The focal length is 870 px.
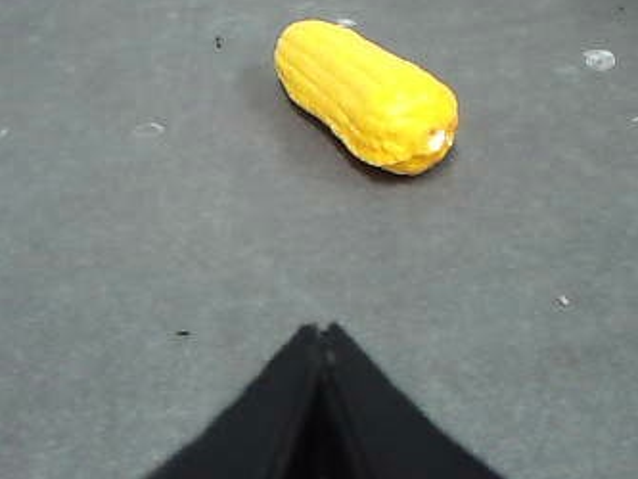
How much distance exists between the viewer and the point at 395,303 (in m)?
0.310

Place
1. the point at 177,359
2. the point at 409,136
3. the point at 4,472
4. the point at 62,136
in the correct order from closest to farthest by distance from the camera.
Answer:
the point at 4,472 → the point at 177,359 → the point at 409,136 → the point at 62,136

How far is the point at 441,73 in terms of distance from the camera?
0.444 m

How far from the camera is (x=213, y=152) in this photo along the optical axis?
40.1cm

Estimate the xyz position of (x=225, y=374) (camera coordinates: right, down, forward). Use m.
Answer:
(-0.031, 0.044, 0.290)

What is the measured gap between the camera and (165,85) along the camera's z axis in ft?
1.506

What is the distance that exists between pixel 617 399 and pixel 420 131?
13.1 cm

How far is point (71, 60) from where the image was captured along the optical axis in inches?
19.39

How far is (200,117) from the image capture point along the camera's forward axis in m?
0.427

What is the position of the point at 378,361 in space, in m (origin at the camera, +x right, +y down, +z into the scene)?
(0.019, 0.040, 0.289)

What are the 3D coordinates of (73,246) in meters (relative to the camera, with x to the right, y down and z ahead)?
(-0.099, 0.003, 0.352)

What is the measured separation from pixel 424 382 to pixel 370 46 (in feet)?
0.580

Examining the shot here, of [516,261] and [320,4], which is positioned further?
[320,4]

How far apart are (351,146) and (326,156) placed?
2.3cm

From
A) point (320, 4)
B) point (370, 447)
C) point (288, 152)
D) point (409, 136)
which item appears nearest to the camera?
point (370, 447)

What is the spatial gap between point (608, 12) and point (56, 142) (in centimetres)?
30.9

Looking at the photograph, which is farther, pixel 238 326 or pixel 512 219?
pixel 512 219

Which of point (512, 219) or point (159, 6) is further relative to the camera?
point (159, 6)

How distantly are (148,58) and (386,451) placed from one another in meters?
0.427

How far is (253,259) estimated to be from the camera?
336 mm

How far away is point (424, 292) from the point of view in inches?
12.34

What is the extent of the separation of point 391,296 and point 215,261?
0.071 meters

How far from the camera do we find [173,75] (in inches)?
18.37
